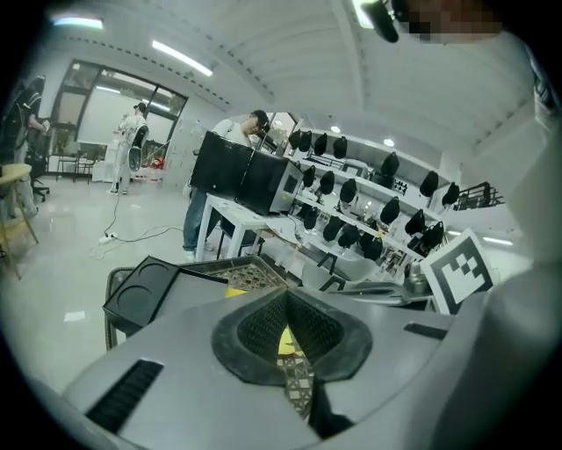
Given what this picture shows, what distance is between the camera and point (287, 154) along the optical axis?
1.554 metres

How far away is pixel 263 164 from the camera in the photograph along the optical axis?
96.7 cm

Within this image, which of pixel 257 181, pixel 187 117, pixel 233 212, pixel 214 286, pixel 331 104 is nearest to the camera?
pixel 214 286

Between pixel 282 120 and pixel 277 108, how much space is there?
3.404 m

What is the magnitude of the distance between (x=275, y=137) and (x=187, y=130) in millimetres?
3859

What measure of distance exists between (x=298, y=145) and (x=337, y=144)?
18.44 inches

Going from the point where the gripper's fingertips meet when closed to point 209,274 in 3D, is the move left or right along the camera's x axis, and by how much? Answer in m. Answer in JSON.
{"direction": "left", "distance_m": 0.281}

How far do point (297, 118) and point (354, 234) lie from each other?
21.128ft

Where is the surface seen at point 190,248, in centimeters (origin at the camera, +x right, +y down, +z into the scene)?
(-99.2, 26.6, 122.8)

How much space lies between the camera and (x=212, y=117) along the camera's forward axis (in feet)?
9.450

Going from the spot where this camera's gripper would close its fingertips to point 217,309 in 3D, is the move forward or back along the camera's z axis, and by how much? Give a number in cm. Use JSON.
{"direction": "back", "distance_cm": 4.6}

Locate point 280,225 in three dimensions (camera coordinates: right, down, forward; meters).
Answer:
(-0.023, 0.017, 1.077)

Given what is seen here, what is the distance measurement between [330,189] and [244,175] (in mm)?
838

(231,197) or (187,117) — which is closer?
(231,197)

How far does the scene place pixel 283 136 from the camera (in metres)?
5.577

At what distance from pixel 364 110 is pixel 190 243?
3.052 meters

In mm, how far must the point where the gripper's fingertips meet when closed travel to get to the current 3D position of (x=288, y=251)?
1489

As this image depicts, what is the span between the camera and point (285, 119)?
5.192 meters

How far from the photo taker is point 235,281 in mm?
467

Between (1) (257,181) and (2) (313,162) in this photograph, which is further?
(2) (313,162)

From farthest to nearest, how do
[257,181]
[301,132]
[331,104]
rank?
[331,104], [301,132], [257,181]

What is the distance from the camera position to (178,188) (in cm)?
285.6

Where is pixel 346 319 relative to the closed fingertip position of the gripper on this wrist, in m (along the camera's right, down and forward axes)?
(0.027, -0.001, -0.051)

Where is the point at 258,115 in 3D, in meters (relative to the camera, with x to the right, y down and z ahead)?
(-0.230, -1.003, 1.020)

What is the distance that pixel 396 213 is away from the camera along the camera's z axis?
969 mm

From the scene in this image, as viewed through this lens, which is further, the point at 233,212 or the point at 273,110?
the point at 273,110

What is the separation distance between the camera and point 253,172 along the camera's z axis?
1009 mm
